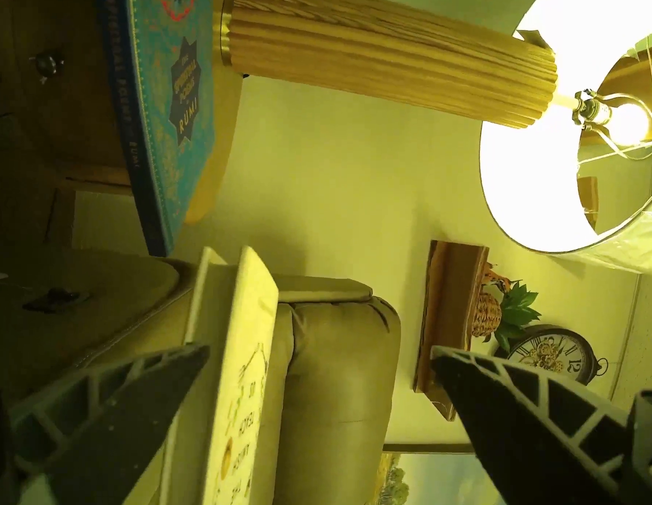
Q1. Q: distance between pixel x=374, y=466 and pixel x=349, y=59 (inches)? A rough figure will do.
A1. 37 in or so.

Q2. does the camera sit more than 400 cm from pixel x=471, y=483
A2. No

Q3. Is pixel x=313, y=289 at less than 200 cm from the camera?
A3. Yes

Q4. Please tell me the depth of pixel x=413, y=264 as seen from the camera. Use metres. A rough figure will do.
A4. 1.34 m.

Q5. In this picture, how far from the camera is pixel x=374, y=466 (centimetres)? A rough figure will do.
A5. About 90 cm from the camera.

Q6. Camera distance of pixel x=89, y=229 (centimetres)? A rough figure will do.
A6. It's 116 cm away.

